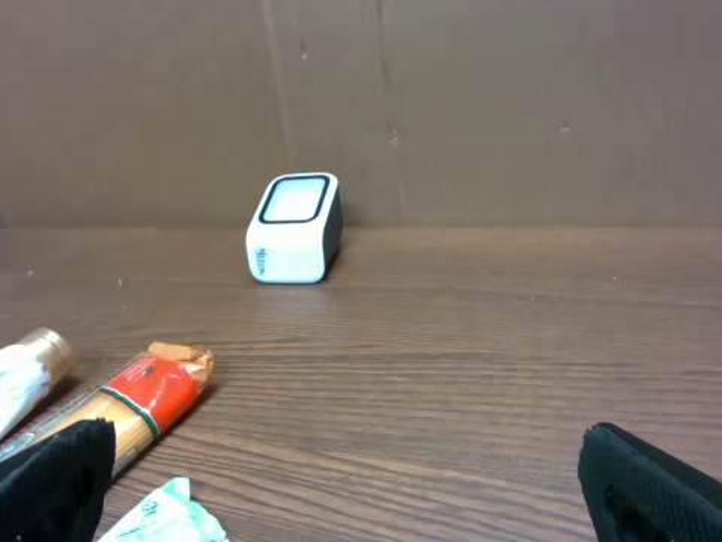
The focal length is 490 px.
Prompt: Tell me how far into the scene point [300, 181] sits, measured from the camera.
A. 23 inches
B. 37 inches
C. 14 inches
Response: A. 23 inches

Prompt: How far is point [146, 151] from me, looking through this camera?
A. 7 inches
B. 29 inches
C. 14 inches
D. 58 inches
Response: B. 29 inches

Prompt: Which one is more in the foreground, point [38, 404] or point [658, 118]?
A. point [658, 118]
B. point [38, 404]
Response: B. point [38, 404]

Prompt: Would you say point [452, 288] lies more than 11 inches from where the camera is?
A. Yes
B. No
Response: A. Yes

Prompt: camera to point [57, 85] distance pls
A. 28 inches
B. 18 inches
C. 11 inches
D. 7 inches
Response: A. 28 inches

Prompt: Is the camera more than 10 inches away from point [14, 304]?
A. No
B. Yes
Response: B. Yes

